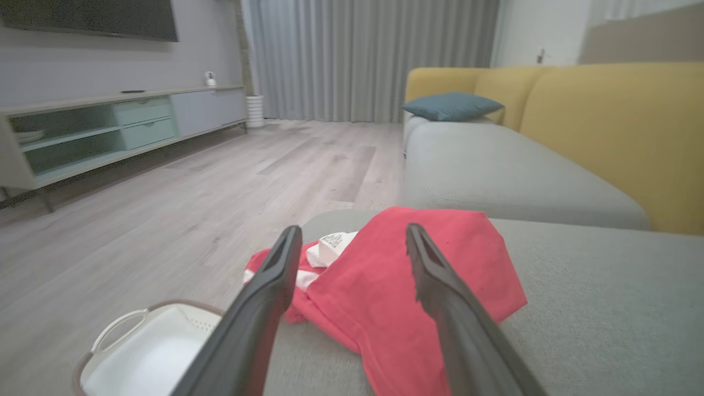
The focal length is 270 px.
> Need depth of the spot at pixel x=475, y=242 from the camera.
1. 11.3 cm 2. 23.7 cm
2
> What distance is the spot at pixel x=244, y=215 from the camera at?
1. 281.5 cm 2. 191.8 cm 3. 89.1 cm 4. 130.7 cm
4
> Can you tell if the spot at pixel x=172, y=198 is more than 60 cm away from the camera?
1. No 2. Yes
2
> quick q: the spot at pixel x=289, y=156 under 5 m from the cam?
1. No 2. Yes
2
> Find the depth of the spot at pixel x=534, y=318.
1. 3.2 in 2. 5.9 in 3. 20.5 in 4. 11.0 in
4
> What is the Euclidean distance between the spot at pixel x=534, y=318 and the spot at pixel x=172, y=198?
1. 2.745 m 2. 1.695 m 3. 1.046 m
2
